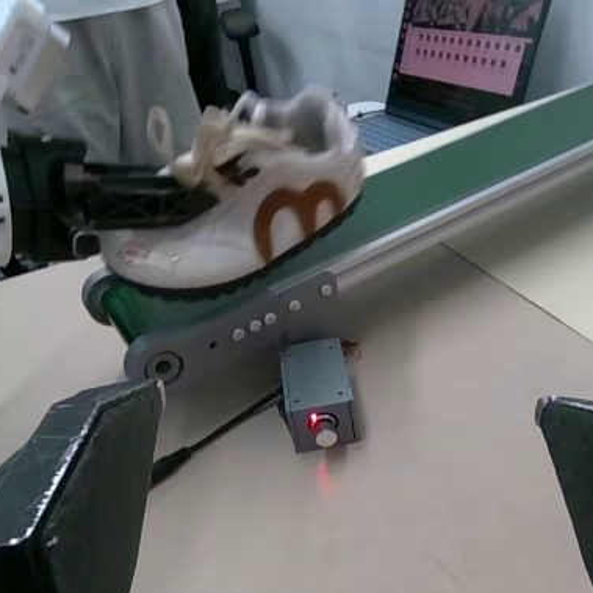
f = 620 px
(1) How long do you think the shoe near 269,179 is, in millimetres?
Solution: 153 mm
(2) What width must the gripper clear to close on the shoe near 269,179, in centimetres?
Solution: 8 cm
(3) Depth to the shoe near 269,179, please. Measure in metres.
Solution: 0.33 m
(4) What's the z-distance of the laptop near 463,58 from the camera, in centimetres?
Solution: 89 cm
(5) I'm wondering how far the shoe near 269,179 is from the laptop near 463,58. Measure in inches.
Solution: 28 in
